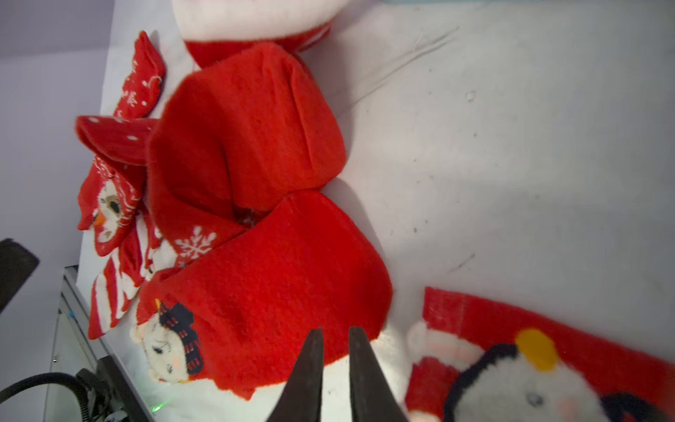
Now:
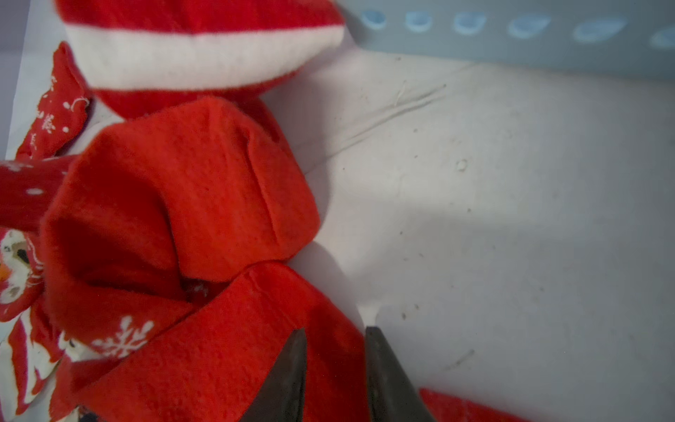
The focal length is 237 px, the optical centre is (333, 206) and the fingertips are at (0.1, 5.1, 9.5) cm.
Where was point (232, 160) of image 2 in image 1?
[279, 91]
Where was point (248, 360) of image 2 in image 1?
[285, 268]
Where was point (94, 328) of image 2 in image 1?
[176, 231]
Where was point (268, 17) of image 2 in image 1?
out of view
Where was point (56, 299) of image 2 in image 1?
[154, 202]
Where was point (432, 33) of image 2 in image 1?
out of view
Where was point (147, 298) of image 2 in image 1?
[211, 216]
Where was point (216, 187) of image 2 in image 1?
[266, 120]
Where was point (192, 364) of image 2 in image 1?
[243, 270]
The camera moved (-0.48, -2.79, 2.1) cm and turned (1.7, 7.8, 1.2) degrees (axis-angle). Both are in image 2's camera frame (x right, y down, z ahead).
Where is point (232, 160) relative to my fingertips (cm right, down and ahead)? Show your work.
Same point in image 1: (279, 91)
Lens distortion: small, but non-square pixels can throw off triangulation
Depth ≈ 8.9 cm
Right of the camera = (x − centre x) × depth / focal length = (232 − 333) × 8.9 / 237 = -3.8 cm
Down from the camera = (y − centre y) × depth / focal length = (160 − 206) × 8.9 / 237 = -1.7 cm
From the fingertips = (right, down, depth) − fingertips = (-3.8, -1.7, 8.9) − (0.1, 5.1, 9.5) = (-3.9, -6.8, -0.6) cm
Would the fingertips close on that exact spot? no
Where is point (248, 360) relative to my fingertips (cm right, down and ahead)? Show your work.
Same point in image 1: (285, 268)
Lens distortion: small
Corrected for the turn = (285, 268) rotated by (-1.7, -7.8, -1.2) degrees = (251, 279)
Parallax in y = 279 − 360 = -81 px
Pixels from centre = 279 − 206 = 73 px
Depth = (focal length × move down − pixels from centre × move ahead) / parallax = (237 × (-2.79) − 73 × 2.1) / (-81) = (-661.23 − 153.3) / (-81) = -814.53 / (-81) = 10.1 cm
Right of the camera ≈ -3.6 cm
Down from the camera ≈ 6.2 cm
From the fingertips = (right, down, depth) − fingertips = (-3.6, 6.2, 10.1) − (0.1, 5.1, 9.5) = (-3.7, 1.1, 0.6) cm
Would the fingertips close on that exact spot? maybe
